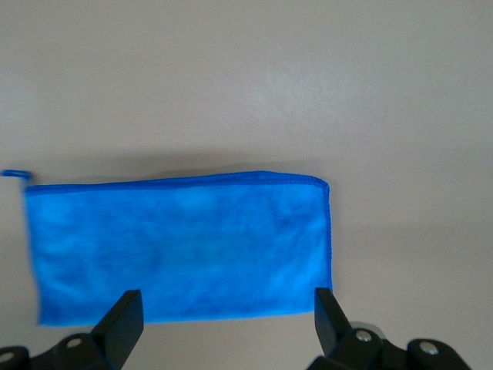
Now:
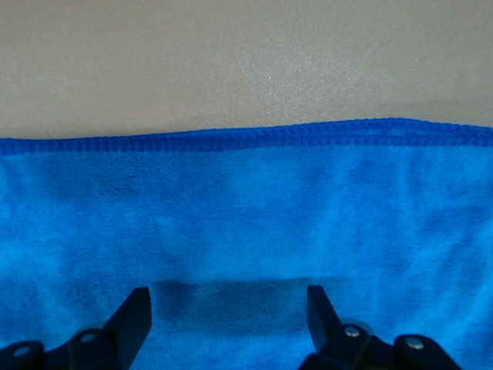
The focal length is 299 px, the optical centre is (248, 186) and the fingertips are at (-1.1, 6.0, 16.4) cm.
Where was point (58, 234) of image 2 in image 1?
[93, 231]
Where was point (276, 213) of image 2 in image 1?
[204, 218]
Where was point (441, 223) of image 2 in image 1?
[288, 223]
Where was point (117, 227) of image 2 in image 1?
[124, 227]
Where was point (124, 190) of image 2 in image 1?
[127, 208]
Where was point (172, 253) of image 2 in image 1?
[153, 240]
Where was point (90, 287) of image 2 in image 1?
[111, 258]
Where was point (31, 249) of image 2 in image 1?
[81, 239]
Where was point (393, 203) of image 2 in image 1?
[262, 213]
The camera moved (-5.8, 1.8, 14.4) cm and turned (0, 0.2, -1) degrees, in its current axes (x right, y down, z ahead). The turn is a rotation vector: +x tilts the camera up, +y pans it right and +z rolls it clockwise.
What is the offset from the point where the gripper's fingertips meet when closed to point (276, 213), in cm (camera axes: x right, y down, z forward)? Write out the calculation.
Same point in image 1: (204, 218)
Lens distortion: small
Without the rotation = (204, 218) rotated by (0, -0.2, 1) degrees = (202, 217)
Disparity in x = 202 - 276 = -74 px
Pixels from centre = 202 - 248 = -46 px
Depth = (focal length * move right - pixels from centre * move ahead) / disparity = (299 * (-5.8) - (-46) * 14.4) / (-74) = (-1734.2 - (-662.4)) / (-74) = -1071.8 / (-74) = 14.5 cm
Right of the camera = (x - centre x) * depth / focal length = (276 - 248) * 14.5 / 299 = 1.4 cm
Down from the camera = (y - centre y) * depth / focal length = (213 - 186) * 14.5 / 299 = 1.3 cm
From the fingertips = (right, down, depth) - fingertips = (1.4, 1.3, 14.5) - (-1.1, 6.0, 16.4) = (2.5, -4.7, -1.9) cm
Between the fingers? no
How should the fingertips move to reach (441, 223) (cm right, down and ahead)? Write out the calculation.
Same point in image 1: (288, 223)
Lens distortion: small
Without the rotation = (288, 223) rotated by (0, -0.2, 1) degrees = (286, 224)
Disparity in x = 286 - 441 = -155 px
Pixels from centre = 286 - 248 = 38 px
Depth = (focal length * move right - pixels from centre * move ahead) / disparity = (299 * (-5.8) - 38 * 14.4) / (-155) = (-1734.2 - 547.2) / (-155) = -2281.4 / (-155) = 14.7 cm
Right of the camera = (x - centre x) * depth / focal length = (441 - 248) * 14.7 / 299 = 9.5 cm
Down from the camera = (y - centre y) * depth / focal length = (223 - 186) * 14.7 / 299 = 1.8 cm
From the fingertips = (right, down, depth) - fingertips = (9.5, 1.8, 14.7) - (-1.1, 6.0, 16.4) = (10.6, -4.2, -1.7) cm
Between the fingers? no
